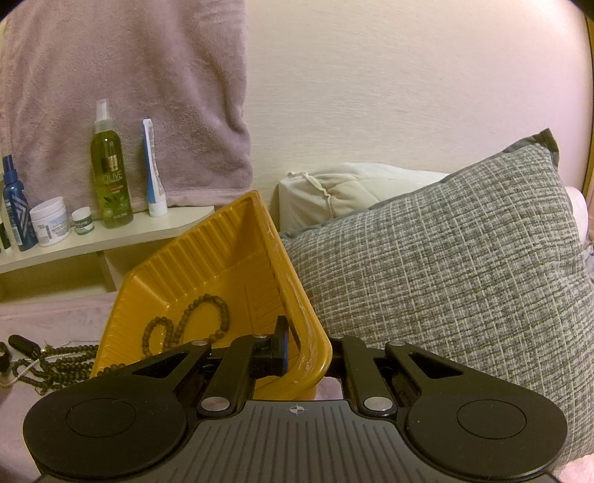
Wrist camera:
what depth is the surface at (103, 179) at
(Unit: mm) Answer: 292 mm
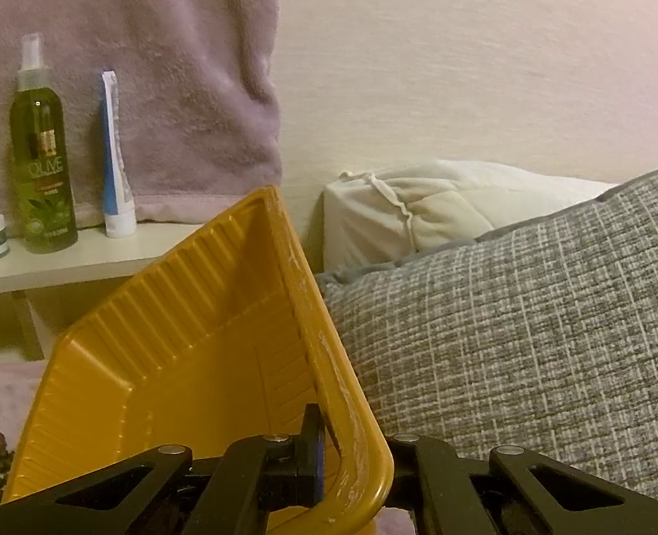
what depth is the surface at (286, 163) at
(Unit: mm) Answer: 464 mm
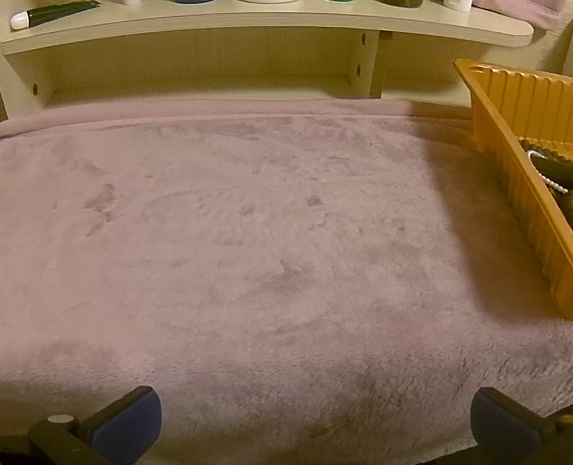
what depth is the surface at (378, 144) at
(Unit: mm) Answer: 377 mm
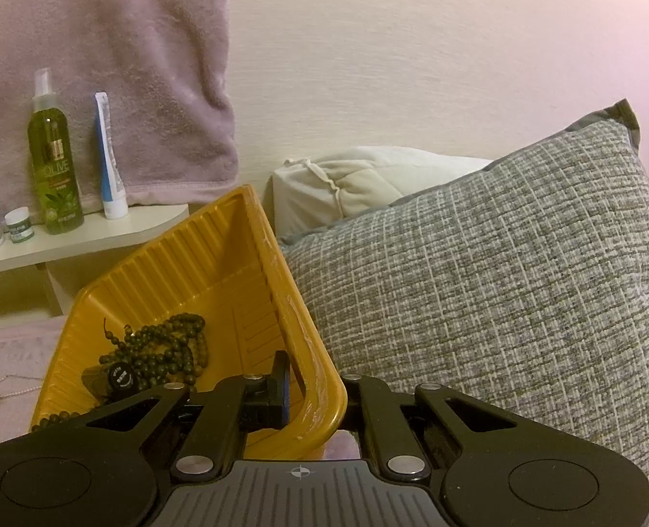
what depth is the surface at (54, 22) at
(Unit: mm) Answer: 237 mm
